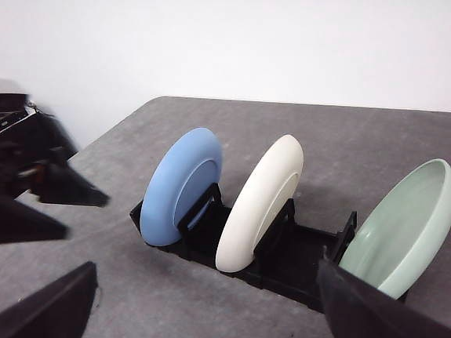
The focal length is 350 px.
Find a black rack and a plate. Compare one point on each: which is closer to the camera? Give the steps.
Black rack: pixel (289, 250), depth: about 52.1 cm
Plate: pixel (272, 183), depth: about 39.0 cm
Depths: 39.0 < 52.1
Answer: plate
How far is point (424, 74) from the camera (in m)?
0.652
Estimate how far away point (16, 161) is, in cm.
34.1
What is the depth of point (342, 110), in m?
0.773
